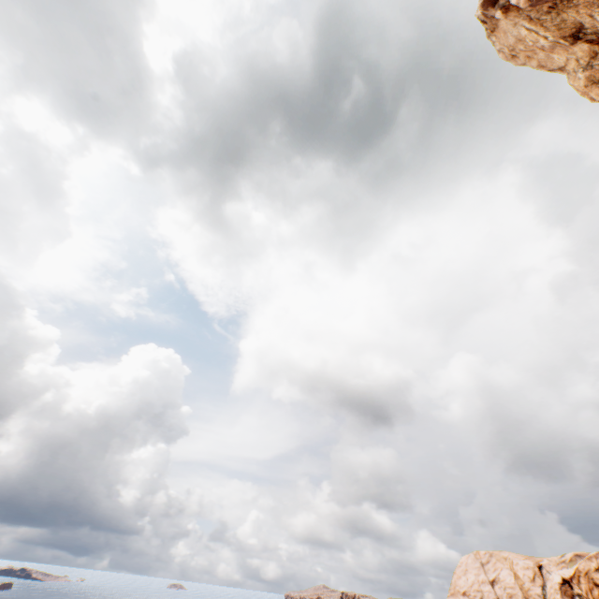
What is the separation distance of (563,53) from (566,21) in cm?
248

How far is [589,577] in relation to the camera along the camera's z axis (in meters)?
45.5

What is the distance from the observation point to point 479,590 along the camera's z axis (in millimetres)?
70312

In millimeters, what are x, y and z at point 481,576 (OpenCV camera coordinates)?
(43876, 66661, 72188)

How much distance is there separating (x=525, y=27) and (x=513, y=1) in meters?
10.6

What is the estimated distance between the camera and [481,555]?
76.4 m

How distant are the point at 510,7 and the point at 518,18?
74 centimetres

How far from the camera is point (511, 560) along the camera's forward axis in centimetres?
6844

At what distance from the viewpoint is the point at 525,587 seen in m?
63.1

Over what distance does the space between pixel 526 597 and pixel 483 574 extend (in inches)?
449

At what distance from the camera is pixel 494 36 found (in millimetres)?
18203

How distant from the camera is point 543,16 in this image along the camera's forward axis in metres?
13.9

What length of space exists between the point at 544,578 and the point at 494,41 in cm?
9284

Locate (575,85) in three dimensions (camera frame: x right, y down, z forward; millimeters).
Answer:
(15099, -11715, 16406)

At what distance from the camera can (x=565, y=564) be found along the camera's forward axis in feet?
194

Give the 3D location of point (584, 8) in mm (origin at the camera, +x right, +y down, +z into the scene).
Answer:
(11694, -11924, 12289)

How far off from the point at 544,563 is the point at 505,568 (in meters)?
10.1

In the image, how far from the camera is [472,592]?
7094cm
